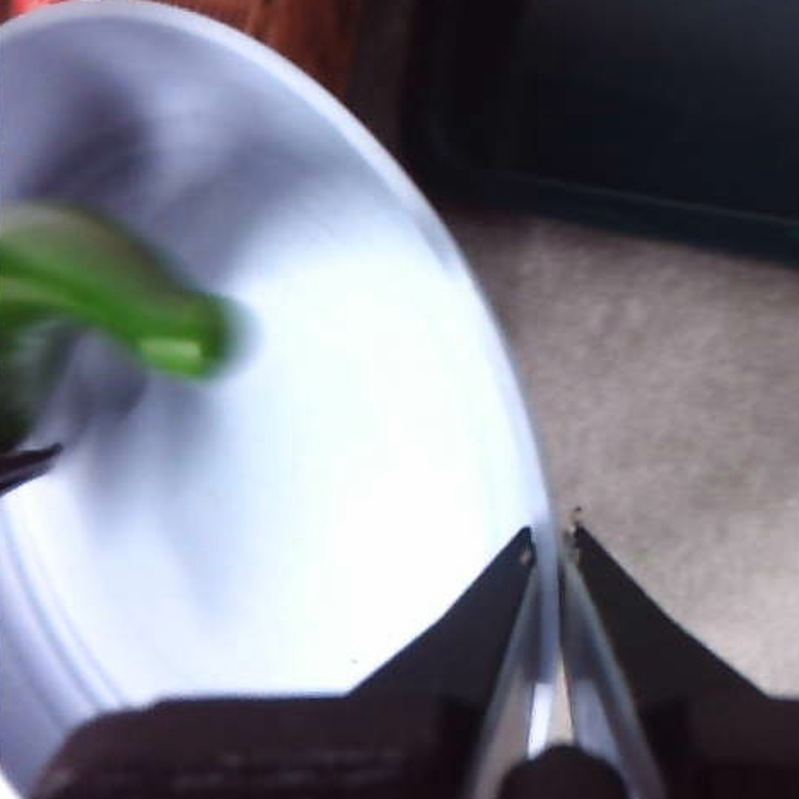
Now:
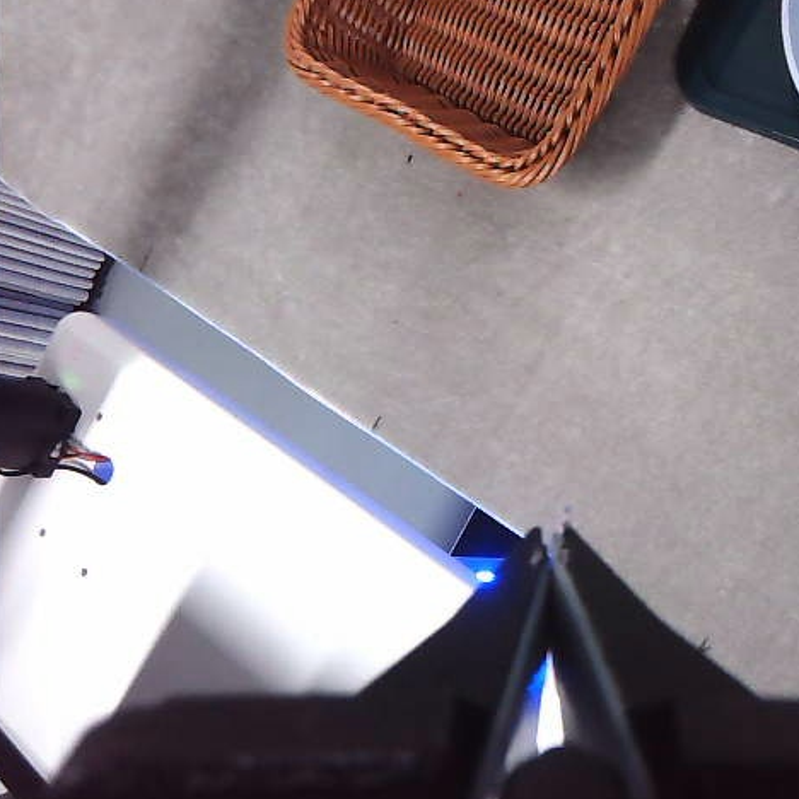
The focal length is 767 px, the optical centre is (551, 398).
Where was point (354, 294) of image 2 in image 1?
hidden
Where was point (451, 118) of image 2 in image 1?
hidden
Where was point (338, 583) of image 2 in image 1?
out of view
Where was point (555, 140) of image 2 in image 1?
hidden
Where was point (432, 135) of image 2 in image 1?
hidden
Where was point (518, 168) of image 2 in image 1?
hidden
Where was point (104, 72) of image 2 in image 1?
out of view
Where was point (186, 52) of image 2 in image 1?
out of view
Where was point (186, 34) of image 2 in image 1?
out of view
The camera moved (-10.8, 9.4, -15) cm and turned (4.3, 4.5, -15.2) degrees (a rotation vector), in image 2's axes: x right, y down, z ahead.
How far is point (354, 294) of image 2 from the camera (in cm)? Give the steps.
Same point in image 1: hidden, so can't triangulate
Estimated depth ≈ 45.8 cm
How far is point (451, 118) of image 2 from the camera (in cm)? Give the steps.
Same point in image 1: hidden, so can't triangulate
Estimated depth ≈ 39.5 cm
